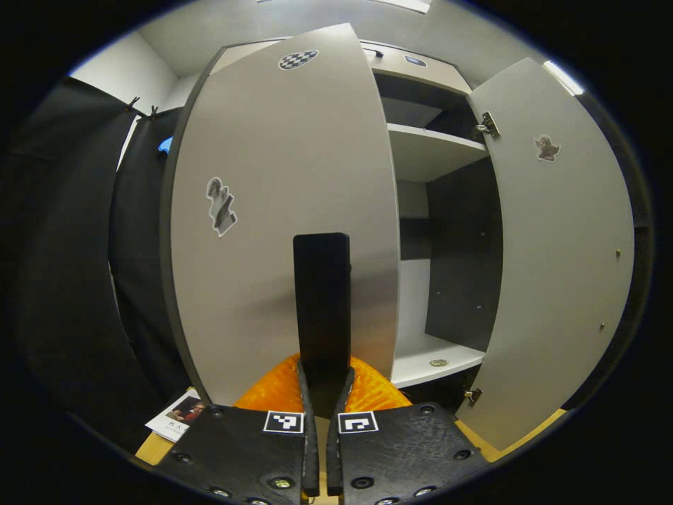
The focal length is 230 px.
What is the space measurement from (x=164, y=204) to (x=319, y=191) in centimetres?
16.4

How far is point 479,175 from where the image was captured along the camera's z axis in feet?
1.027

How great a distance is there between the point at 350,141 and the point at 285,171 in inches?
2.65

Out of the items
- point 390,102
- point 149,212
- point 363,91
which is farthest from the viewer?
point 149,212

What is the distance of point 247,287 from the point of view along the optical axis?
0.635 feet

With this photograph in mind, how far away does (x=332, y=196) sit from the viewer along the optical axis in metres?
0.187

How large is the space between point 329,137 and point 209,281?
0.634ft

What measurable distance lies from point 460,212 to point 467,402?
41.6 cm

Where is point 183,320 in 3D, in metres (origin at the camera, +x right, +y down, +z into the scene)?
(-0.161, 0.081, 0.187)

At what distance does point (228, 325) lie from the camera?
0.636ft

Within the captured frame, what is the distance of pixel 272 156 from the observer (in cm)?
18.7

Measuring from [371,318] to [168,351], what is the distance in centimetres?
75.5

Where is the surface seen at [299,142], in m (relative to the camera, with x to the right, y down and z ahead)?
(-0.033, -0.117, 0.185)

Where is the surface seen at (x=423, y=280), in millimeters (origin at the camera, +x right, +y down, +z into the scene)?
(207, 74, 503)

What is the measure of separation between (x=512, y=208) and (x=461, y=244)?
15.3cm

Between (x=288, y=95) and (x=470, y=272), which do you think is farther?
(x=470, y=272)

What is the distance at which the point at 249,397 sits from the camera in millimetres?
85

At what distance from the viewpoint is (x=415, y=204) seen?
490 mm

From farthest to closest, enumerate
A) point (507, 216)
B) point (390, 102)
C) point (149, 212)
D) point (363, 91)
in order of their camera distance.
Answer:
point (149, 212) > point (390, 102) > point (507, 216) > point (363, 91)

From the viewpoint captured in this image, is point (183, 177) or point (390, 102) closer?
point (183, 177)

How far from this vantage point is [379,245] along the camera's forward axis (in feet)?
0.605

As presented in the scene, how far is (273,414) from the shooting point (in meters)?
0.064

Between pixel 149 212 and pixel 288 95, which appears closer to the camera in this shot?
pixel 288 95
